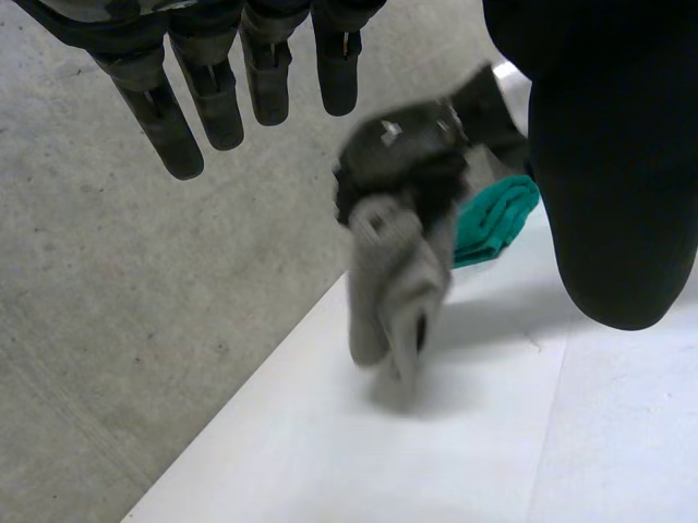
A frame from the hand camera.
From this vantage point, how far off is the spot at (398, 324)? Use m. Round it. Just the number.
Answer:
0.36
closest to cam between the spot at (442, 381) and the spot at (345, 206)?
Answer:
spot at (345, 206)
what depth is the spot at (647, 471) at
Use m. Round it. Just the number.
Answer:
0.26
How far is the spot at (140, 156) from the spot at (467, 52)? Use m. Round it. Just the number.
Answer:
1.53
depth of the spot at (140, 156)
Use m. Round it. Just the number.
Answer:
0.71
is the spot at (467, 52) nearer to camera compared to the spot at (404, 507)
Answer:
no
